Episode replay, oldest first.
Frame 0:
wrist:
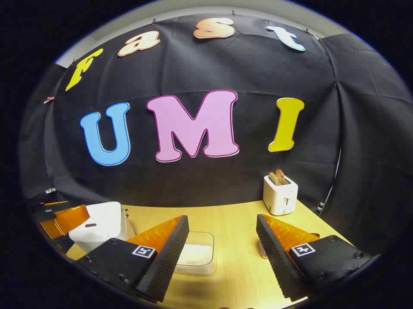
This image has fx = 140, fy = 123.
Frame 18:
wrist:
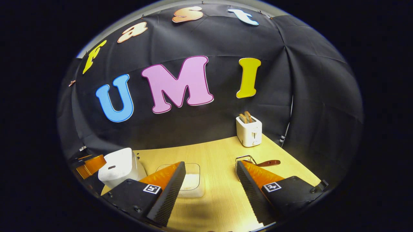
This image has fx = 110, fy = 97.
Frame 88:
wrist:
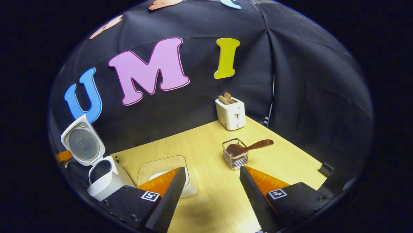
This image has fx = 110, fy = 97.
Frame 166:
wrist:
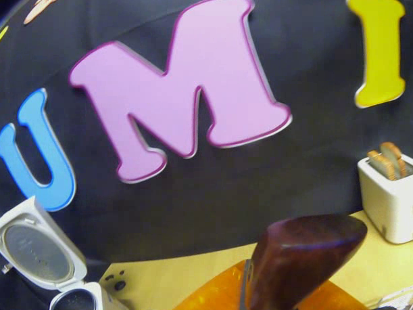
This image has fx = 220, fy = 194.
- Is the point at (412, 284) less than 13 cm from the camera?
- no
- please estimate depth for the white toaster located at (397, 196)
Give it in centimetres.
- Depth: 26.2 cm.
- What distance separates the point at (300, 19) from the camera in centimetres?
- The point at (300, 19) sits about 28.1 cm away.
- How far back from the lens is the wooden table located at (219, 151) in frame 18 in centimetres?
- Estimated at 60.3 cm.
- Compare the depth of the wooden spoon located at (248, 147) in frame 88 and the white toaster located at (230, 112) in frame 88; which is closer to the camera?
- That would be the wooden spoon.
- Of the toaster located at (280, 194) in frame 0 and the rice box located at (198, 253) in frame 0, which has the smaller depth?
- That's the rice box.
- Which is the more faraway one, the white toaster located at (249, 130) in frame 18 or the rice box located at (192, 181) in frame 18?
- I'd go with the white toaster.
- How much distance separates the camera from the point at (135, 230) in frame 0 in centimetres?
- About 49.6 cm from the camera.
